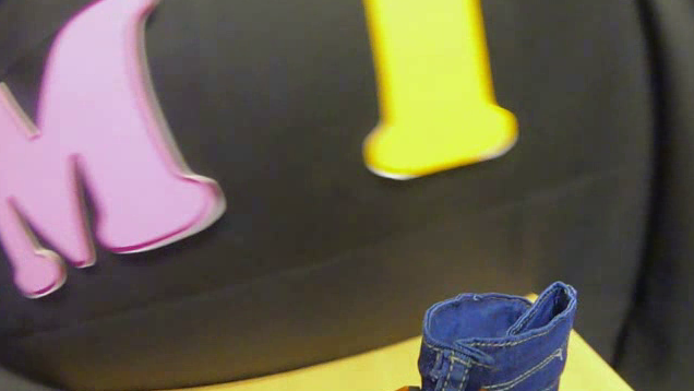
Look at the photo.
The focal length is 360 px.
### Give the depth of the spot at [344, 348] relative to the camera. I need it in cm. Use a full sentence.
From the viewpoint of this photo, the spot at [344, 348] is 49.0 centimeters away.

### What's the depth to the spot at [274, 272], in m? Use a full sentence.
Seen from the camera, the spot at [274, 272] lies at a depth of 0.409 meters.

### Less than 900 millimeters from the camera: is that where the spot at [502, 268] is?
Yep

